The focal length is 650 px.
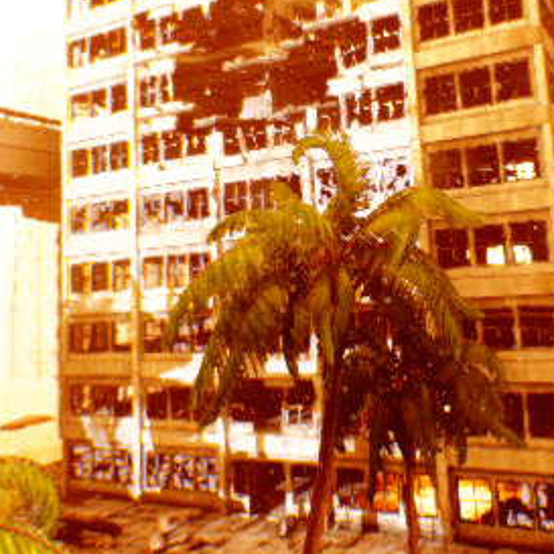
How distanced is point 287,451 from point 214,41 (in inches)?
918

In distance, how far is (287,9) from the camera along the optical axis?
35.5 meters

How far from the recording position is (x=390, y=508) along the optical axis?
91.0 feet

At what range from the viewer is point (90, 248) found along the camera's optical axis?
114 ft

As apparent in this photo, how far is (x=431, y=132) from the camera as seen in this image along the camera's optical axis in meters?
24.2

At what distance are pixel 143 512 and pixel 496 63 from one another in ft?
80.3

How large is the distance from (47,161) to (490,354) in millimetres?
30478

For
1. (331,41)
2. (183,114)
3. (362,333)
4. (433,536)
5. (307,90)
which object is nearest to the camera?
(362,333)

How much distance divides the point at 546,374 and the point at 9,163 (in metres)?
29.2

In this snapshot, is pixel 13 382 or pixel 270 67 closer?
pixel 270 67

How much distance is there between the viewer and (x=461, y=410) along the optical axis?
1445 centimetres

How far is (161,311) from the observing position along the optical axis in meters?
32.2

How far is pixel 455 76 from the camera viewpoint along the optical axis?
930 inches

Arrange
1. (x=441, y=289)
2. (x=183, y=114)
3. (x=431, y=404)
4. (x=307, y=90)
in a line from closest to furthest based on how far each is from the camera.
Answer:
1. (x=441, y=289)
2. (x=431, y=404)
3. (x=183, y=114)
4. (x=307, y=90)

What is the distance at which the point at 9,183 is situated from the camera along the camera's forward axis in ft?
133

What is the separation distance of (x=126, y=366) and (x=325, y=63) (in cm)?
1809

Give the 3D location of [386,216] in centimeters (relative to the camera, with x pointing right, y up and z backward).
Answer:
(220, 126, -1259)

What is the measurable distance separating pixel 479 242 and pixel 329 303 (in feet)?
127

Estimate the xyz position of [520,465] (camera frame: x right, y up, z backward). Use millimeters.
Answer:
(8587, -6400, -22933)

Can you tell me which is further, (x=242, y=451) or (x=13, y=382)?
(x=13, y=382)

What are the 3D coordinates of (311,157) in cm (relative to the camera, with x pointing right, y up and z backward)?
(155, 524, -2720)

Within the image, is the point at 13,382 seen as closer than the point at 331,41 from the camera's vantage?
No

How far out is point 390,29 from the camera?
28370 mm
